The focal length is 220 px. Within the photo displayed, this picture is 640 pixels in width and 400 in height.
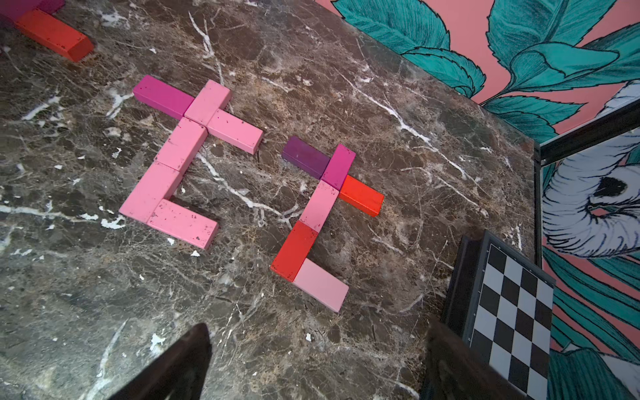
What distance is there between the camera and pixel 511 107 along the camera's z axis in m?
0.47

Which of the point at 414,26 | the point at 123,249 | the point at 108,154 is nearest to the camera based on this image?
the point at 123,249

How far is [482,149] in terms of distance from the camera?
1.373 feet

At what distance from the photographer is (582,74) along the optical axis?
0.39 meters

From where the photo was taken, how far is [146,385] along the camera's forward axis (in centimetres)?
6.3

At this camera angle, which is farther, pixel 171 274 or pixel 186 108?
pixel 186 108

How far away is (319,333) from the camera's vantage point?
0.25 m

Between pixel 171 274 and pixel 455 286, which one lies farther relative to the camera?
pixel 455 286

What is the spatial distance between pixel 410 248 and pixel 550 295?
0.666 ft

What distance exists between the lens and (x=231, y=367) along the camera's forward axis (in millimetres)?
223

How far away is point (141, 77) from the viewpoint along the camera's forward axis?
283 mm

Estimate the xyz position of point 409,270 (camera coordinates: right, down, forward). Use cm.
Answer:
(12.5, 8.3, 30.6)

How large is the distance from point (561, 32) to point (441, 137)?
22.6 cm

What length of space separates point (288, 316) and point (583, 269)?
1.642ft

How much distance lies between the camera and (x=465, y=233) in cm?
35.1

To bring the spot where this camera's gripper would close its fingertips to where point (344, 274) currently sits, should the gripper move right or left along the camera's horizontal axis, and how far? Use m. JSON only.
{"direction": "right", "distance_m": 0.033}

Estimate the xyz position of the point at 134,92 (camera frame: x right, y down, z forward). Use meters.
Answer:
(-0.213, -0.123, 0.262)

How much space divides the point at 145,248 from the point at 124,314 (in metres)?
0.06

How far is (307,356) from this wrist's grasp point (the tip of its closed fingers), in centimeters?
18.1

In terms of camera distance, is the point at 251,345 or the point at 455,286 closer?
the point at 251,345

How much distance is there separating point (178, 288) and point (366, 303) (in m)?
0.21

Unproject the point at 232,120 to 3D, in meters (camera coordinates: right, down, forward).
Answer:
(-0.107, -0.100, 0.284)

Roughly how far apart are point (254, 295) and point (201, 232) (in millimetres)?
85

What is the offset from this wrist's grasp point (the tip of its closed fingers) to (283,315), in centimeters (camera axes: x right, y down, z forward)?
(-3.8, 6.3, 15.4)

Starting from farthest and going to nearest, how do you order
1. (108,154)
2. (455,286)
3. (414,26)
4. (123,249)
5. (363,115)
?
(414,26)
(363,115)
(455,286)
(108,154)
(123,249)

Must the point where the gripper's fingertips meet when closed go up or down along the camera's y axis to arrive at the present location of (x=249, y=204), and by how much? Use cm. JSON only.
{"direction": "up", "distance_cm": 5.1}

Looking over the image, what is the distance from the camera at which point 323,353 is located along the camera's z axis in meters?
0.25
